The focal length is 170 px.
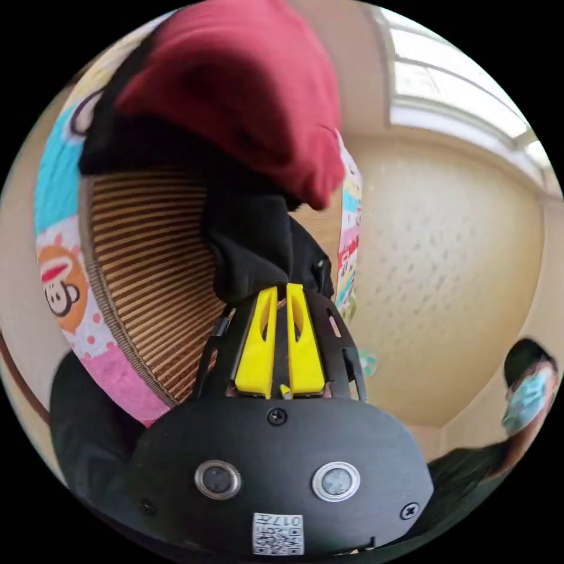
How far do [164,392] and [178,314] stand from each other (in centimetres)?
15.9

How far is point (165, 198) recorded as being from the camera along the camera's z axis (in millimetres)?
178

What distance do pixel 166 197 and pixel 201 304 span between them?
0.620 ft

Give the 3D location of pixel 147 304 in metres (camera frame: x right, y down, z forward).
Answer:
(-0.202, 0.023, 0.196)

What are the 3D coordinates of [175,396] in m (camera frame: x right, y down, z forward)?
(-0.216, 0.215, 0.243)

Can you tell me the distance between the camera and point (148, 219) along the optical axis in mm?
168

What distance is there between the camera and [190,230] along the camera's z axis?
230 millimetres

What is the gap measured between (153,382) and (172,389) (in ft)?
0.152

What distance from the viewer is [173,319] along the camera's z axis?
238 millimetres

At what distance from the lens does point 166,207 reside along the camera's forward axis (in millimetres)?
185

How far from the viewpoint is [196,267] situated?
0.259 m

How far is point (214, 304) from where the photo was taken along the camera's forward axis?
0.306 m

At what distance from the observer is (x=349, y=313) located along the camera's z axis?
5.467 ft
